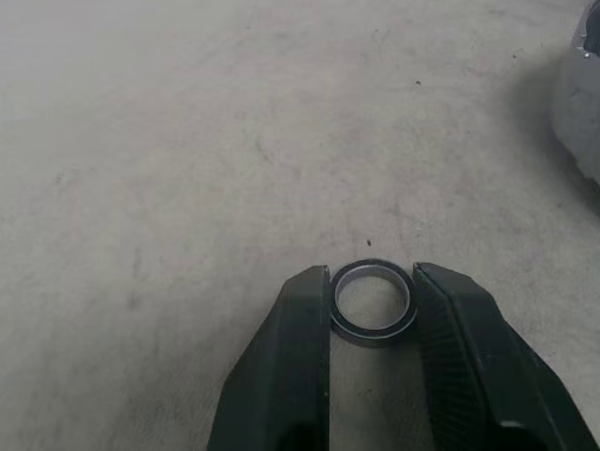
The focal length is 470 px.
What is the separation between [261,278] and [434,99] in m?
0.069

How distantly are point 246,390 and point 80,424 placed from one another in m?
0.032

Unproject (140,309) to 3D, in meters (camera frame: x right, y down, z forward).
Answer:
(-0.031, 0.016, 0.091)

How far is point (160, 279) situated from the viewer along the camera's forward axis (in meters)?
0.095

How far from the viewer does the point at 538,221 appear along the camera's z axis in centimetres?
9.5

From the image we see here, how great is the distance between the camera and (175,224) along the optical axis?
4.13 inches

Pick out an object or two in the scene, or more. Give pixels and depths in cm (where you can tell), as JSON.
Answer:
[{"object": "table", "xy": [154, 131], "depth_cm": 12.6}, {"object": "small ring", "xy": [373, 299]}]

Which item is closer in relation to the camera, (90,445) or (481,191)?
(90,445)

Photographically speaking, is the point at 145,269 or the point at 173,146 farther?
the point at 173,146

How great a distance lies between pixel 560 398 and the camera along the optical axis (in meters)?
0.059

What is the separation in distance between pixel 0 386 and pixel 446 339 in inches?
3.10

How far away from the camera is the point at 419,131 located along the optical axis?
0.116 m

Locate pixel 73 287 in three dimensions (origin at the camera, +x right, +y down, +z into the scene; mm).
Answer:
(-47, 13, 97)

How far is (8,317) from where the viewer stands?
0.307ft

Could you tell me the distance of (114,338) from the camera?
0.088 metres

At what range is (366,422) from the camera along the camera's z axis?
0.069 meters

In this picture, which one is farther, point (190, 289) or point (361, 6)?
point (361, 6)

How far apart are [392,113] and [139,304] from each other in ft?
0.252
